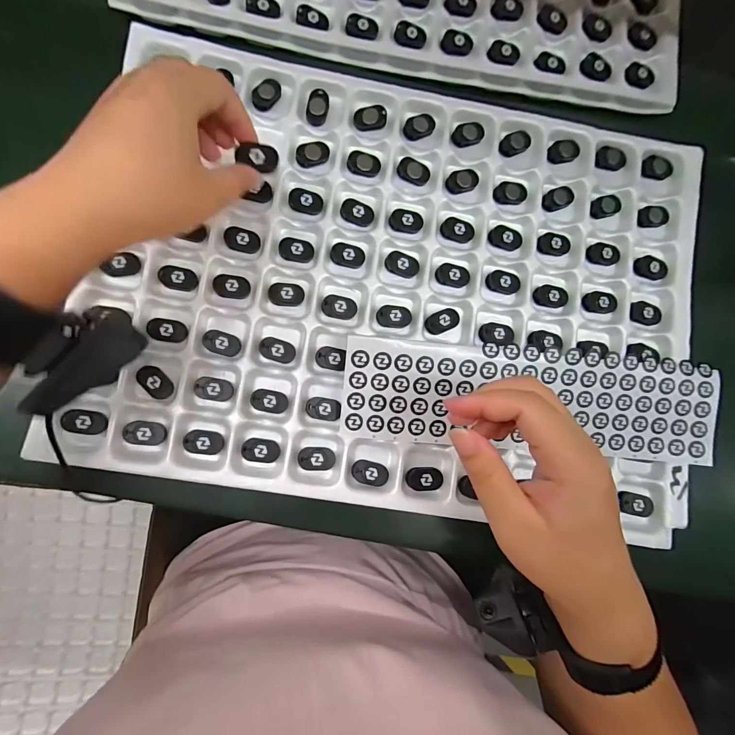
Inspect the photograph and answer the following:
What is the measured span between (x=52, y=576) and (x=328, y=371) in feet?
2.461

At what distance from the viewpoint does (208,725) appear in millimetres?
170

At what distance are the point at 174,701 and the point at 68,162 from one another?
0.872ft

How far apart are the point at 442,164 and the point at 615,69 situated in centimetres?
19.8

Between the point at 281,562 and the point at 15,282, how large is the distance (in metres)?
0.288

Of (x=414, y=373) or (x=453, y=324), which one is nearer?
(x=414, y=373)

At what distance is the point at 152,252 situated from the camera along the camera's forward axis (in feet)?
0.984

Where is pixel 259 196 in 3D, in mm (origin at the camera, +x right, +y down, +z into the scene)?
(-90, -142, 316)

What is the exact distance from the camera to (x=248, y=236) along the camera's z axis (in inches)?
12.22

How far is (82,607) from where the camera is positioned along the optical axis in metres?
0.676

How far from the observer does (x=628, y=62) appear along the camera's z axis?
1.199ft

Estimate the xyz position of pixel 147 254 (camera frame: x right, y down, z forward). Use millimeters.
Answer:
(-176, -90, 300)

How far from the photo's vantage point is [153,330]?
29.4 centimetres

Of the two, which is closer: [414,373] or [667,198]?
[414,373]

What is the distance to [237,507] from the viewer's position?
318 millimetres

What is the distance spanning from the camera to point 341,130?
1.066ft

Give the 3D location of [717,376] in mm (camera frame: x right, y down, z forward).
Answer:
(282, 7, 314)

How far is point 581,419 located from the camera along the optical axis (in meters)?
0.309

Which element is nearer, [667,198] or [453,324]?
[453,324]

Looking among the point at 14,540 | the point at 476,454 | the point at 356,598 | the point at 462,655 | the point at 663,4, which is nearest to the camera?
the point at 476,454

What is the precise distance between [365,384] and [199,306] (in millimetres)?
146

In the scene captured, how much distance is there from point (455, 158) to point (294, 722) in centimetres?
40.6

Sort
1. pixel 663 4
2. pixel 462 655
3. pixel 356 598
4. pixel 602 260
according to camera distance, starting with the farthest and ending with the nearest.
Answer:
pixel 663 4 → pixel 602 260 → pixel 356 598 → pixel 462 655
